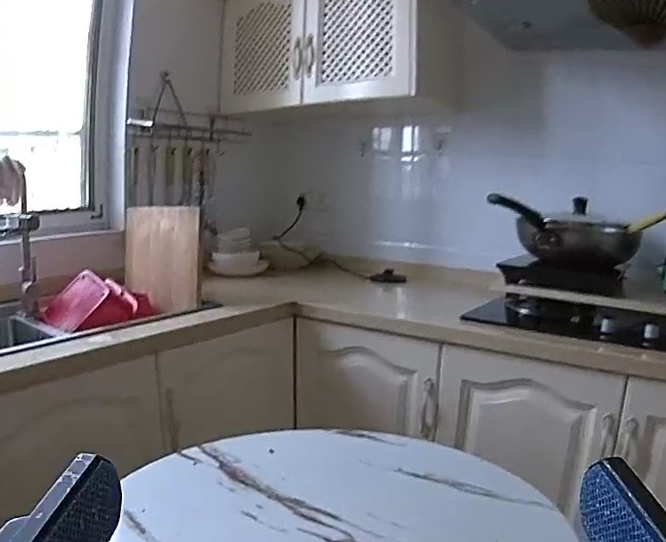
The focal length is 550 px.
Input: What's the z-distance of the spot at pixel (208, 214) from the camera?
[A] 1.8 meters [B] 0.6 meters [C] 1.0 meters
Output: [A]
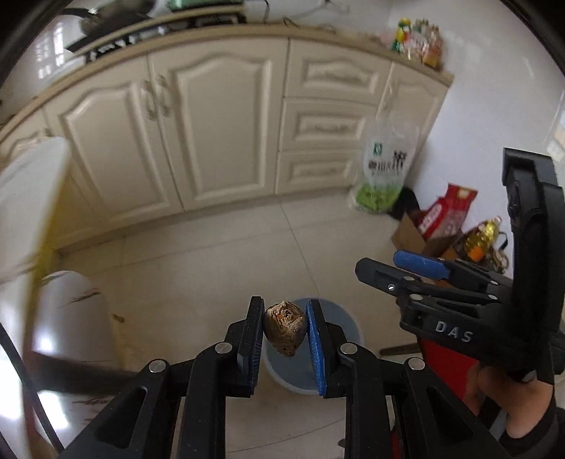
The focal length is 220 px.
Input: What's the z-distance of the spot at pixel (425, 92) from the camera?
[A] 0.7 meters [B] 1.6 meters [C] 7.4 meters [D] 3.4 meters
Output: [A]
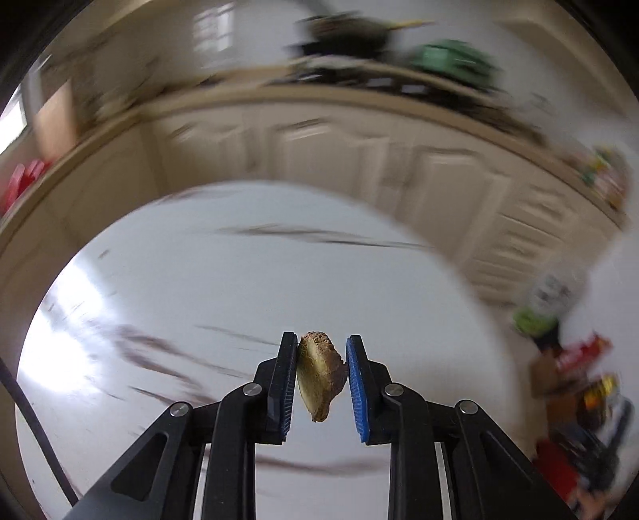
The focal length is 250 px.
Input: What's the z-distance of the spot at pixel (418, 192) from the camera?
[A] 0.4 meters [B] 1.1 meters [C] 1.9 meters [D] 0.7 meters
Output: [D]
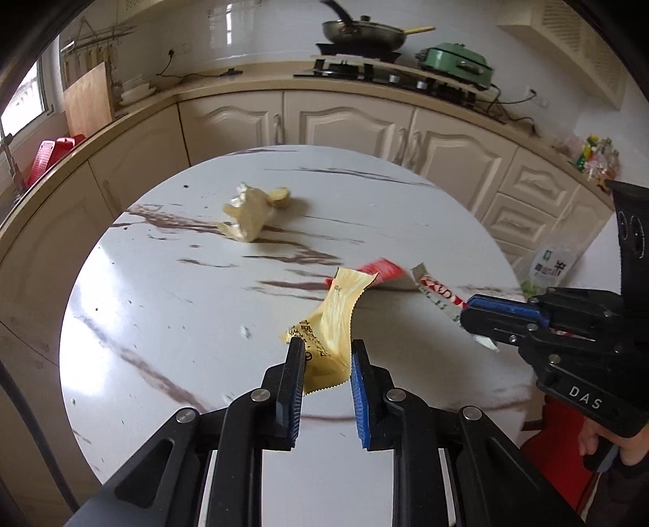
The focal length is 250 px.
Input: What's the z-distance of the spot at pixel (181, 121) from the camera?
[A] 1.3 meters [B] 0.7 meters [C] 4.9 meters [D] 2.6 meters
Output: [B]
